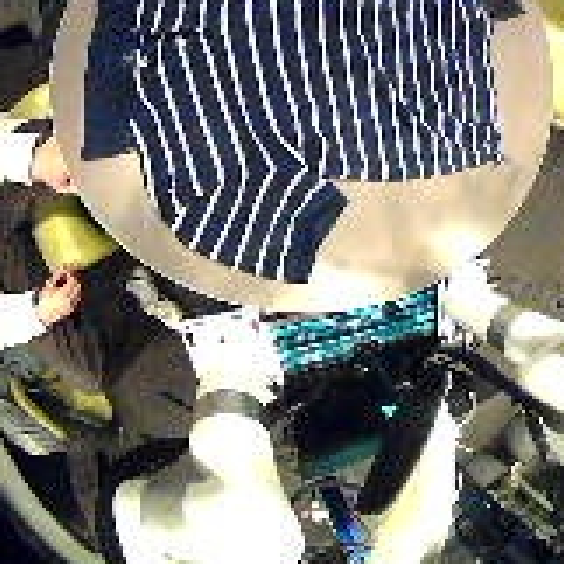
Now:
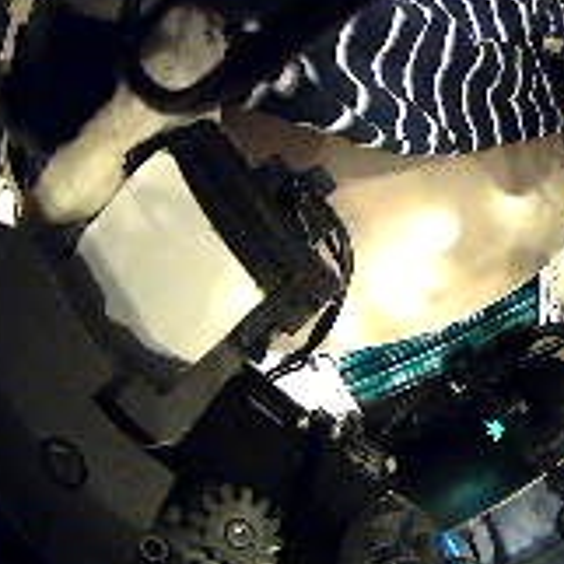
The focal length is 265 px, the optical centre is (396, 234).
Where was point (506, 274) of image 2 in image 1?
[402, 282]
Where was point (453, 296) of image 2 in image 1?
[361, 288]
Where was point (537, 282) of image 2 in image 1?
[434, 298]
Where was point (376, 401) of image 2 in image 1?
[297, 372]
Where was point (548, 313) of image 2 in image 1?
[444, 327]
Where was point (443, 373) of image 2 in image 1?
[353, 358]
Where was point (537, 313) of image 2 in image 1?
[436, 326]
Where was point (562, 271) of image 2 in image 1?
[456, 294]
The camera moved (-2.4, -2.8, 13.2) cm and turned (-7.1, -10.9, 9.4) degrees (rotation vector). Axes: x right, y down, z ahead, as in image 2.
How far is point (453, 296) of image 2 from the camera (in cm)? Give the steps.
In image 1: (361, 288)
Lens distortion: small
Without the rotation = (361, 288) rotated by (7.1, 10.9, -9.4) degrees = (418, 255)
Parallax in y = 255 - 296 = -41 px
Pixels from centre = 255 - 234 = 21 px
Depth = (focal length · move down - pixels from centre · move ahead) / parallax = (265 · (-2.8) - 21 · 13.2) / (-41) = (-742 - 277.2) / (-41) = -1019.2 / (-41) = 24.9 cm
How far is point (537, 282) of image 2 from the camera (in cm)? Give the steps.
In image 1: (434, 298)
Lens distortion: too large to triangulate
Depth by eye ≈ 38.1 cm
